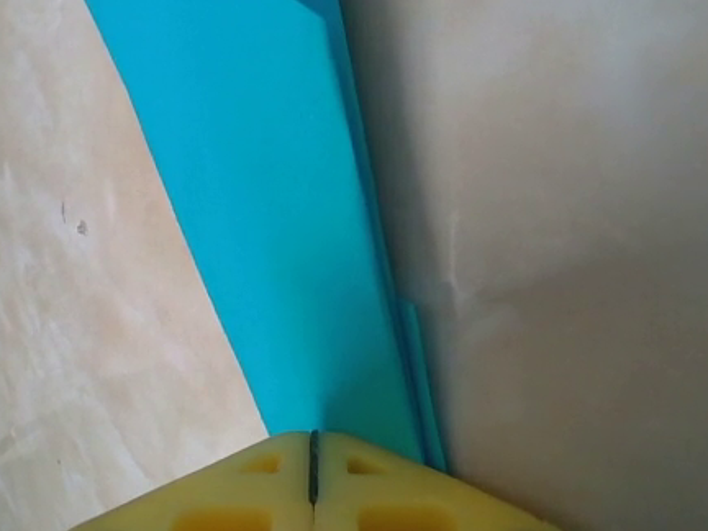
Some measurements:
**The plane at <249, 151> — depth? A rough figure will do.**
9 cm

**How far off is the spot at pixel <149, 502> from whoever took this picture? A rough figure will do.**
7 cm

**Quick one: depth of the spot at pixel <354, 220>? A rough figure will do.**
8 cm

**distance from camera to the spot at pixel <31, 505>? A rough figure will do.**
21 cm

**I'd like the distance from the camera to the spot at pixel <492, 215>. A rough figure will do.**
7 cm

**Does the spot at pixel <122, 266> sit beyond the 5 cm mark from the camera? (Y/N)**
Y

